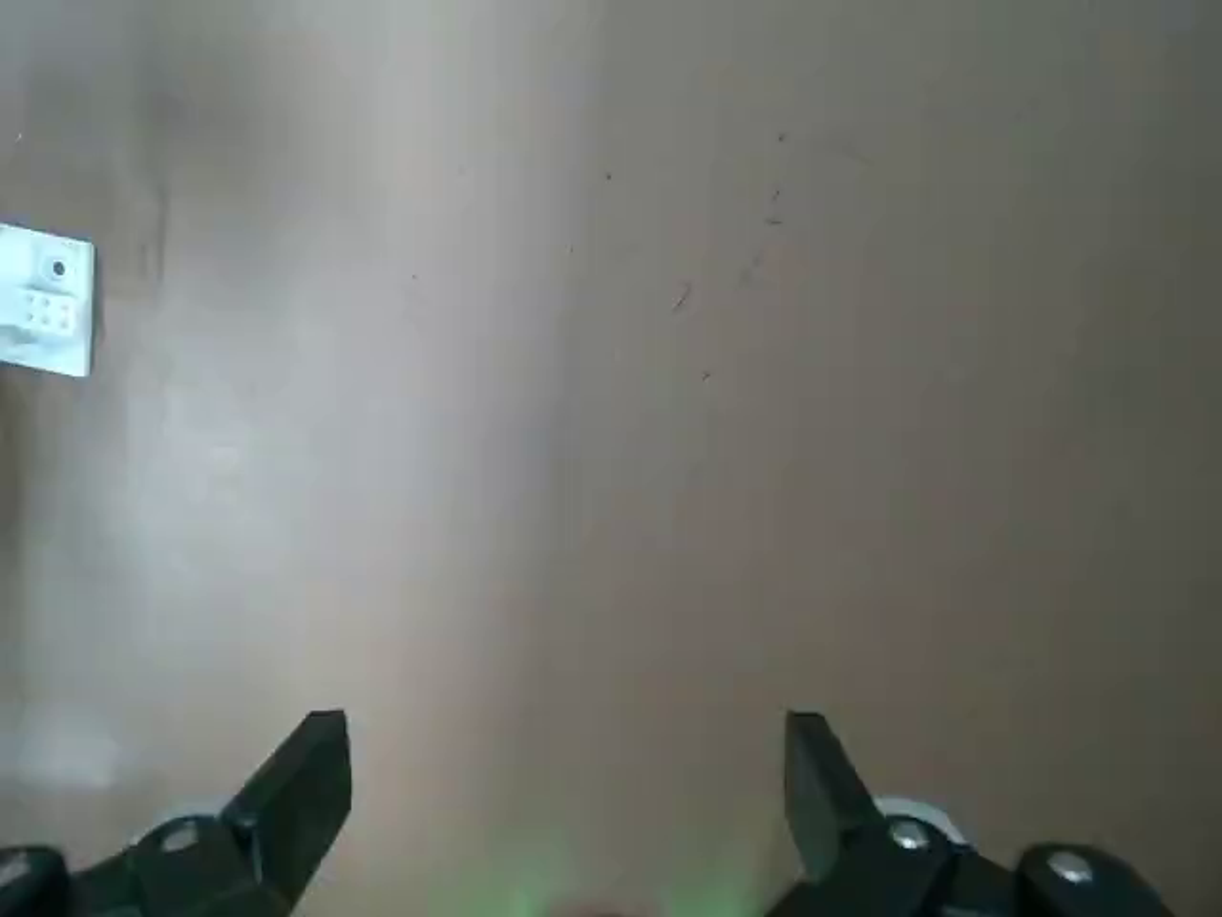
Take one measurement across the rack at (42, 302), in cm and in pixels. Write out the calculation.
Physical size: about 10.0 cm
Edge pixels: (47, 234), (47, 371)
Size in the image = 371 - 234 = 137 px
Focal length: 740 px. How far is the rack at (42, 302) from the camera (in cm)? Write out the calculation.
Depth = focal length * physical size / size in the image = 740 * 10.0 / 137 = 54.0 cm
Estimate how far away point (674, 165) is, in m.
0.51
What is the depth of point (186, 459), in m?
0.57
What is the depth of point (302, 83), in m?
0.51
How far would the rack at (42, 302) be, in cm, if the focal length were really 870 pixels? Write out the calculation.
Depth = focal length * physical size / size in the image = 870 * 10.0 / 137 = 63.5 cm
